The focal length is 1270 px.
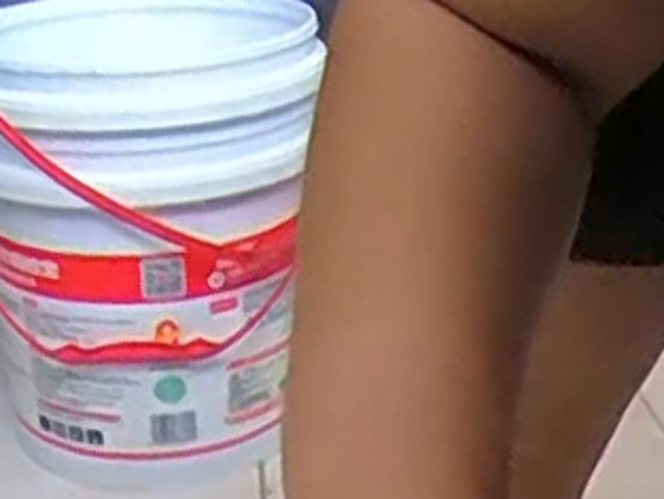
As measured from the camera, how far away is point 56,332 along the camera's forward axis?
860 mm

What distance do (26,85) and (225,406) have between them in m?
0.263

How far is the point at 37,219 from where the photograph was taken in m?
0.815

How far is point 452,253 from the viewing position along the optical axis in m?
0.347

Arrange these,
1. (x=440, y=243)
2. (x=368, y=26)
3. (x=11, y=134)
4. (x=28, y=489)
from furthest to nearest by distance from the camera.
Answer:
(x=28, y=489), (x=11, y=134), (x=368, y=26), (x=440, y=243)

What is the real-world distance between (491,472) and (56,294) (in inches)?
23.16

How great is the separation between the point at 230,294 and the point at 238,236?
1.60 inches

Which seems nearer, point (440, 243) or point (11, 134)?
point (440, 243)

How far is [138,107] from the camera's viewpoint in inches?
31.89

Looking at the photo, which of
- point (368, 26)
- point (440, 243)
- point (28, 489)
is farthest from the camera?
point (28, 489)

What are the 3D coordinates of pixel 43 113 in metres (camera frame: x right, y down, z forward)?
(-0.183, -0.086, 0.795)

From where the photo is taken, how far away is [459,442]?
30.5 centimetres

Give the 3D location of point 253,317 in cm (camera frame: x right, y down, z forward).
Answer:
(-5.4, 4.7, 87.3)

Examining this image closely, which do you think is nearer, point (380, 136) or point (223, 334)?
point (380, 136)

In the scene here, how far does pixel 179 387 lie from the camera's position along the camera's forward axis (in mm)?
866

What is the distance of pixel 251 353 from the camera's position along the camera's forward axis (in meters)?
0.887

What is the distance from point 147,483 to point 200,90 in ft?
0.931

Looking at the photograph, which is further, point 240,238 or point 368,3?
point 240,238

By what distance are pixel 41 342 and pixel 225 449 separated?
0.153 meters

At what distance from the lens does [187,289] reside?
0.841 m

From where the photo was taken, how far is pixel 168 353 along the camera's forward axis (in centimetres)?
85.1

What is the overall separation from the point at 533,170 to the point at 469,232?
0.127 ft

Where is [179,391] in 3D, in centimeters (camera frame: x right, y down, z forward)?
(-10.5, 9.8, 86.9)
